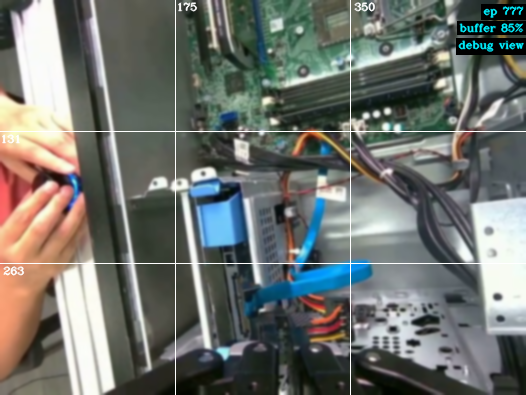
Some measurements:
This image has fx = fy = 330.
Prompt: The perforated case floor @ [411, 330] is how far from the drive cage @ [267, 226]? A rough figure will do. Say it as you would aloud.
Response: Fourteen centimetres.

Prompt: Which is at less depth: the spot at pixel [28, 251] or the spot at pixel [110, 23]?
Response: The spot at pixel [110, 23].

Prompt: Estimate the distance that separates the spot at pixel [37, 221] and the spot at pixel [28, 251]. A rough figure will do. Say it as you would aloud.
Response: Four centimetres.

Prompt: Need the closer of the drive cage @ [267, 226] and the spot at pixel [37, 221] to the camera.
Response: The drive cage @ [267, 226].

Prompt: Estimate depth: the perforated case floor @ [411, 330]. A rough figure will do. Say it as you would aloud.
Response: Twenty-five centimetres.

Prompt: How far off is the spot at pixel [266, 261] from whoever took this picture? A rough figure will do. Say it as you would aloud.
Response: Twenty-two centimetres.

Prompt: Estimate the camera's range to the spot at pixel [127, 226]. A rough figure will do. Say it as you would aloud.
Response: Twenty-one centimetres.

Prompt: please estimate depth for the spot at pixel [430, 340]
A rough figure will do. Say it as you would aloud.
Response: Twenty-three centimetres.

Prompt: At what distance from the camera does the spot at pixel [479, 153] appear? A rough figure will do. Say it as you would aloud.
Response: Twenty-one centimetres.

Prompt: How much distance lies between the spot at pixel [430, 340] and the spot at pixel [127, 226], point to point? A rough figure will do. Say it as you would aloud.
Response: Twenty-two centimetres.

